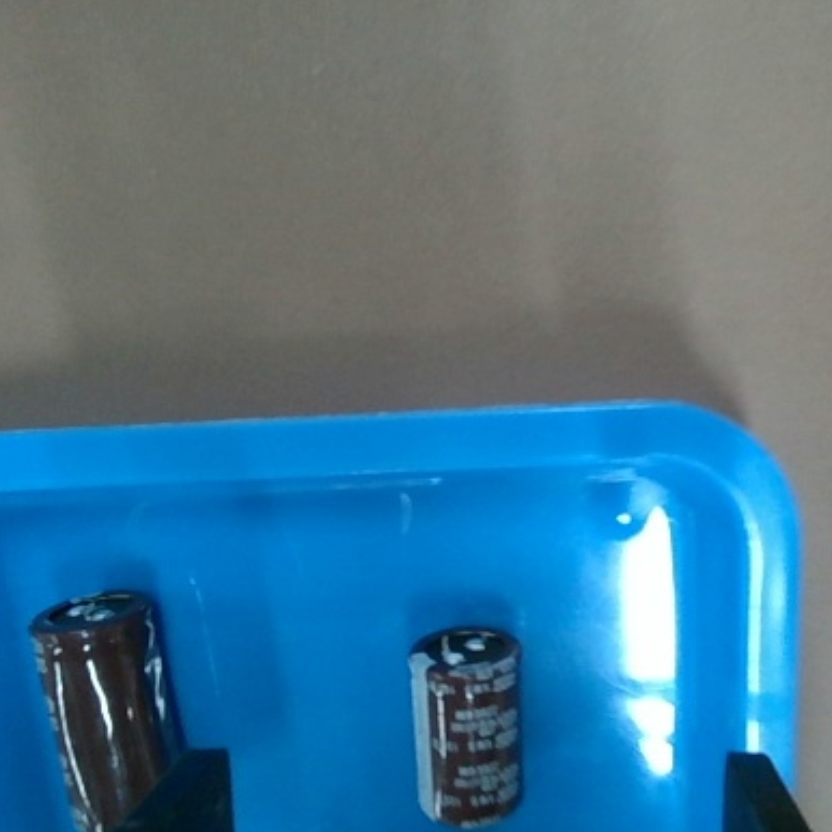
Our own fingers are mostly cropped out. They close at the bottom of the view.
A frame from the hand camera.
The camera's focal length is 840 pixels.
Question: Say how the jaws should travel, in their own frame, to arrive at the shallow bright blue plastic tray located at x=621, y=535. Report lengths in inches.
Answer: Right 1.4 in, up 1.6 in and forward 2.9 in

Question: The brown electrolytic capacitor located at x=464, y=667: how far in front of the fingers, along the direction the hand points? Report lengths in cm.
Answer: 5.0 cm

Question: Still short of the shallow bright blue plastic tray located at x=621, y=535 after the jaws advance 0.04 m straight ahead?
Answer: Yes

